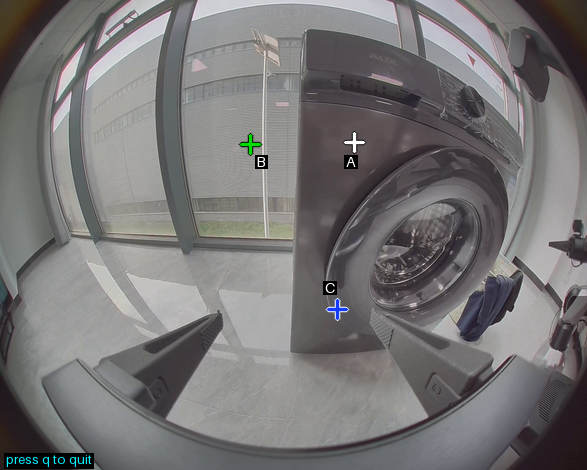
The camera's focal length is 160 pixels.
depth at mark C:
30.9 cm
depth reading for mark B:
84.1 cm
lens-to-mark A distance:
19.1 cm
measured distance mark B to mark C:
93.5 cm
